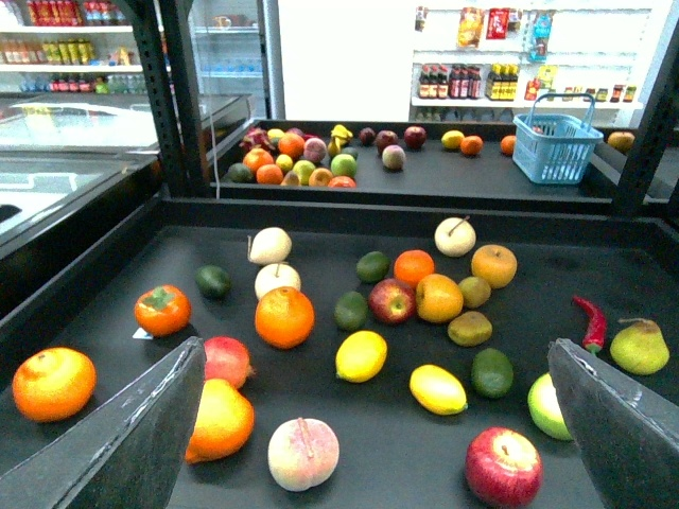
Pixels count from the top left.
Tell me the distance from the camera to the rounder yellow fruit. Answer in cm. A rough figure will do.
61cm.
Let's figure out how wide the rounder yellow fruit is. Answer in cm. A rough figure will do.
7cm.
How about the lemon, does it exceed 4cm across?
Yes.
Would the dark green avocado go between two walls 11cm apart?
Yes.
